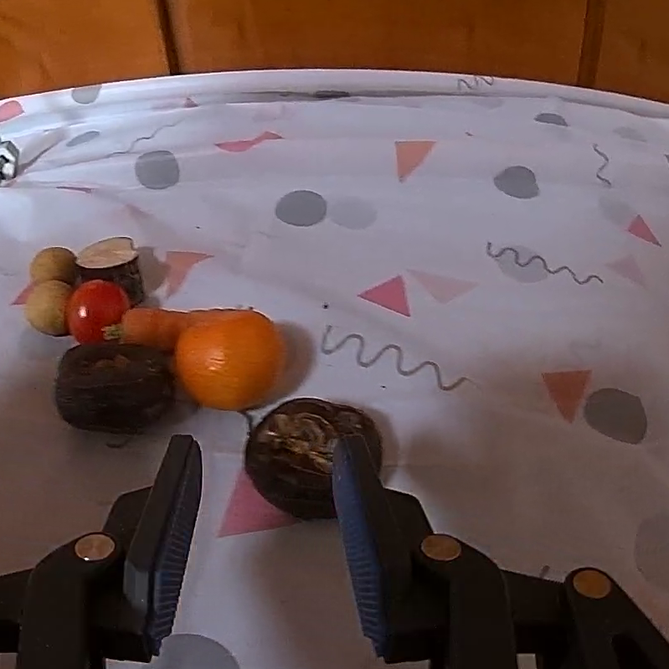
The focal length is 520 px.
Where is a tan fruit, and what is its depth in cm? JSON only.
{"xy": [47, 299], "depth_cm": 22.3}
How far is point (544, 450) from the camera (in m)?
0.167
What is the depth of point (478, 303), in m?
0.231
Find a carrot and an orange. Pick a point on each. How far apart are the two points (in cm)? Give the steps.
Carrot: pixel (158, 329), depth ~ 20.8 cm
Orange: pixel (228, 360), depth ~ 17.9 cm
Offset across the image ~ 3.2 cm
Depth offset = 20.8 - 17.9 = 2.9 cm
Distance = sqrt(offset across the image**2 + depth offset**2) = sqrt(3.2**2 + 2.9**2) = 4.3 cm
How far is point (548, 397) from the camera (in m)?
0.185
